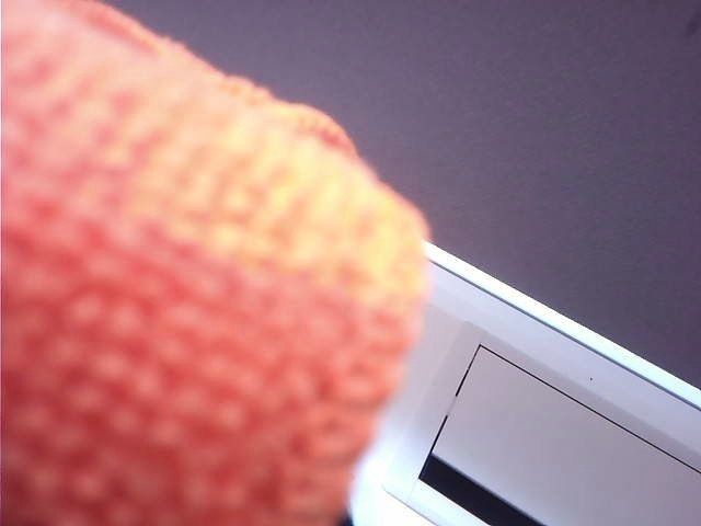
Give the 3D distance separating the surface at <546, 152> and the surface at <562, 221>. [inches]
Looks like 1.5 in.
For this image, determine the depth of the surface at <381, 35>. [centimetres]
25.0 cm.
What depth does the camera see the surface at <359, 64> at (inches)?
Around 10.4 in.
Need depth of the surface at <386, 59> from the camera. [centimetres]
Approximately 25.6 cm.
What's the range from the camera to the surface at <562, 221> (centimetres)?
I'd estimate 26.0 cm.
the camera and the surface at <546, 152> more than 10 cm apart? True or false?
true
